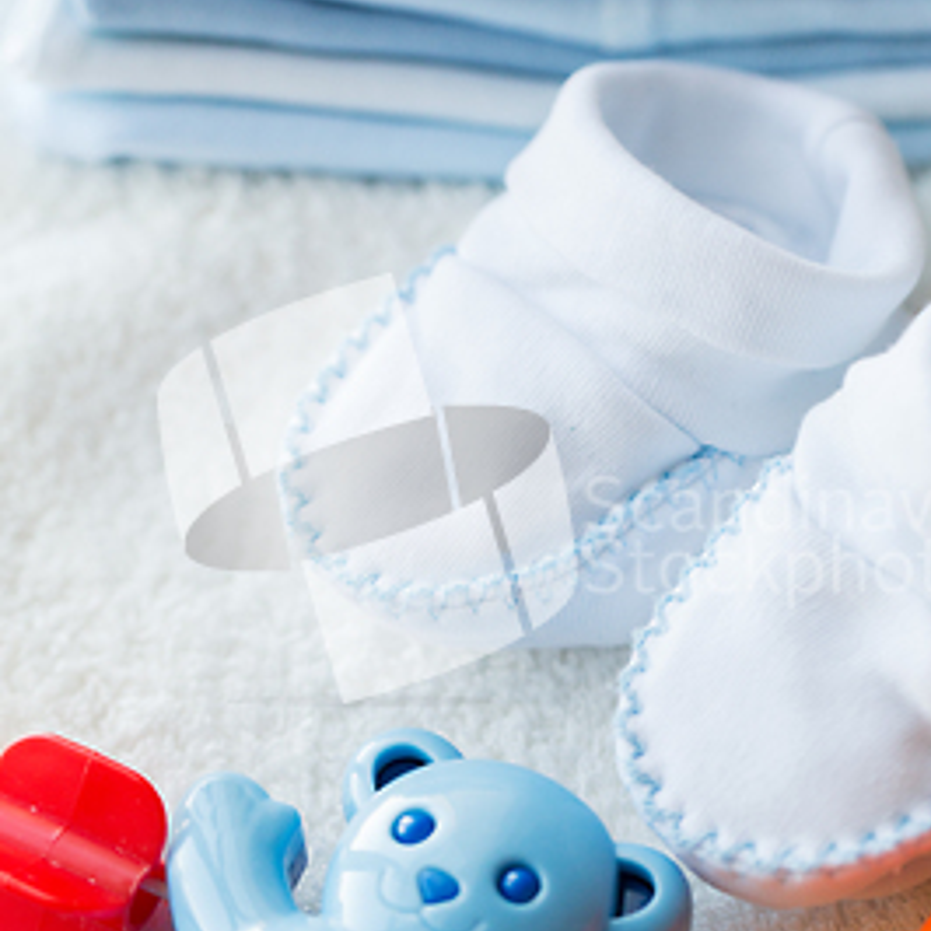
> I'd like the distance from the camera to the white baby bootie @ (607, 358). Measure in cm.
The white baby bootie @ (607, 358) appears at a camera distance of 31.3 cm.
> I'd like the distance from the camera to the spot at pixel (180, 155). Measure in cm.
The spot at pixel (180, 155) appears at a camera distance of 37.2 cm.
> I'd like the distance from the camera to the spot at pixel (369, 1). Measure in cm.
The spot at pixel (369, 1) appears at a camera distance of 35.7 cm.
> I'd like the distance from the camera to the spot at pixel (852, 50). Measure in cm.
The spot at pixel (852, 50) appears at a camera distance of 36.1 cm.
> I'd like the distance from the camera to the spot at pixel (736, 155). Measure in cm.
The spot at pixel (736, 155) appears at a camera distance of 34.5 cm.
> Tell me the distance between the spot at pixel (180, 155) and the white baby bootie @ (607, 358). Measure in cm.
Going straight from the spot at pixel (180, 155) to the white baby bootie @ (607, 358) covers 9.4 cm.
